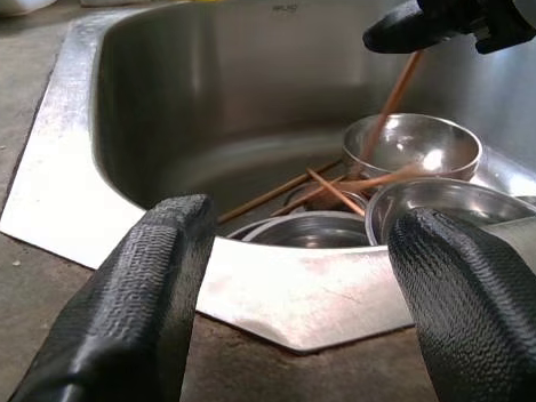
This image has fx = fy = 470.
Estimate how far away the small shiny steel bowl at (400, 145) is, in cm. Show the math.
Real size ~ 14.3 cm
Opposite edges: (344, 143), (481, 148)
Apparent size = sqrt((481 - 344)**2 + (148 - 143)**2) = 137 px
Distance from the camera = focal length * real size / apparent size = 470 * 14.3 / 137 = 49.1 cm
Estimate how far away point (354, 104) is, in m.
0.61
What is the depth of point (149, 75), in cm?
47.2
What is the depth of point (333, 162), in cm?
58.9
